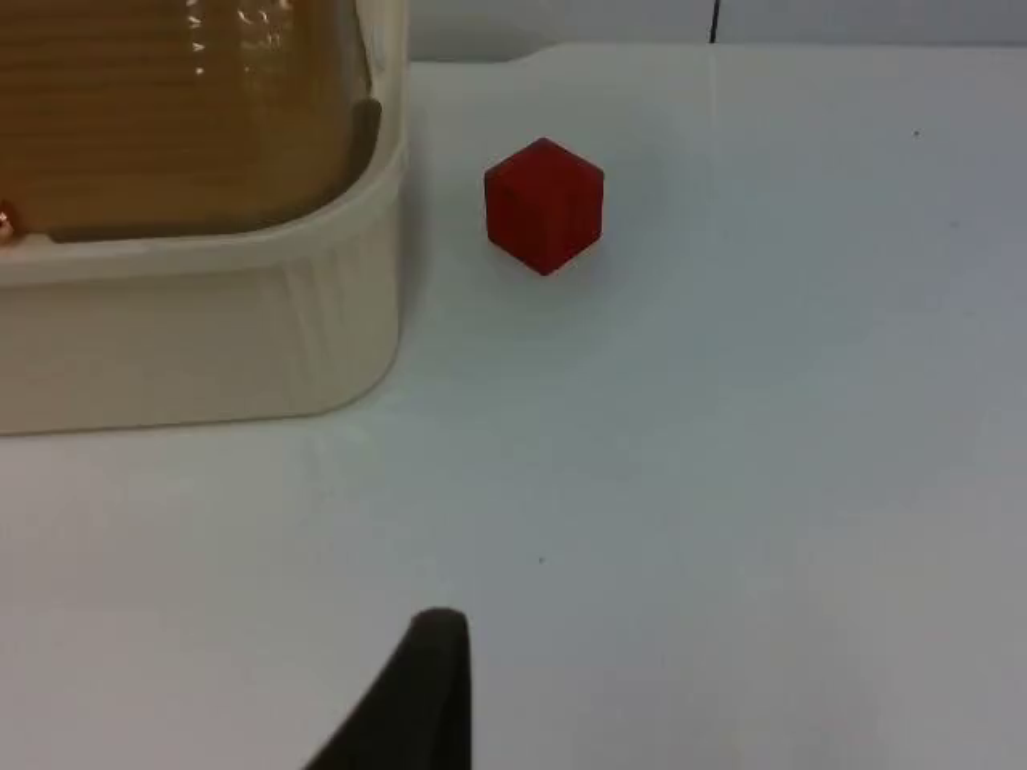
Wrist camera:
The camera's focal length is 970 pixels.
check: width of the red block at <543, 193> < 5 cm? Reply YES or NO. NO
